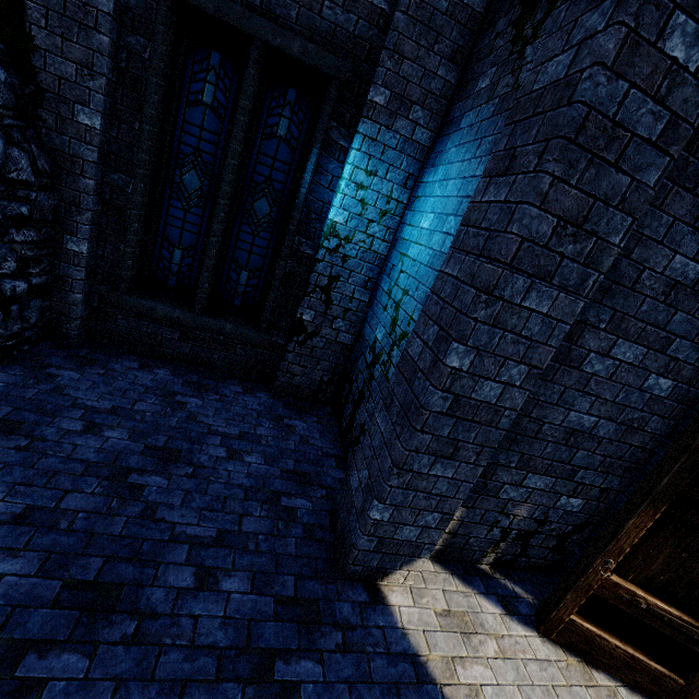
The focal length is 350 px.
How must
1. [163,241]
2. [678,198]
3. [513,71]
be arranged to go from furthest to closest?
[163,241] > [513,71] > [678,198]

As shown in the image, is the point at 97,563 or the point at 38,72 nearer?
the point at 97,563

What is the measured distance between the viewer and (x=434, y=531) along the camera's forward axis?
10.4 ft

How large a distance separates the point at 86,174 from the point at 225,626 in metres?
4.99

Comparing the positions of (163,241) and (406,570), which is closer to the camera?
(406,570)

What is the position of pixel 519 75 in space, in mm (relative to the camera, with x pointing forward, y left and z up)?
(3193, -1552, 2500)

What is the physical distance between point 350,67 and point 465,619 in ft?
20.3

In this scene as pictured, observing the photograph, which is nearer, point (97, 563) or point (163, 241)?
point (97, 563)

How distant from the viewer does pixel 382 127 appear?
4.47 meters

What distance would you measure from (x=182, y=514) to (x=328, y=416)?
9.06ft

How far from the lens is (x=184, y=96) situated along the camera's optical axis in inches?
179

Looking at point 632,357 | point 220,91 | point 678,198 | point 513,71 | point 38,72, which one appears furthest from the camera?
point 220,91

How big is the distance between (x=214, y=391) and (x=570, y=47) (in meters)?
5.16

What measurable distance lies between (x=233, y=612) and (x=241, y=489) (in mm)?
1212

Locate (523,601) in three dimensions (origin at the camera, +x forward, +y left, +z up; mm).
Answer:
(3725, -1856, -2683)

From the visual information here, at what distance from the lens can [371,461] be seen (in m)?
3.22

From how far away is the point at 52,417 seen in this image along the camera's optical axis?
146 inches

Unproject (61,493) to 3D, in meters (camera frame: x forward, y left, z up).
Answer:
(3.01, 2.48, -1.24)

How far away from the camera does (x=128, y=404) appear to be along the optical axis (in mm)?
4285

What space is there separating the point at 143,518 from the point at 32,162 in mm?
4054

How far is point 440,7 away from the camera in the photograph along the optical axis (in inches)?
161

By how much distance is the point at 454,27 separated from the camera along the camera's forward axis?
418 centimetres

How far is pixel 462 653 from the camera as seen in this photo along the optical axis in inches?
118
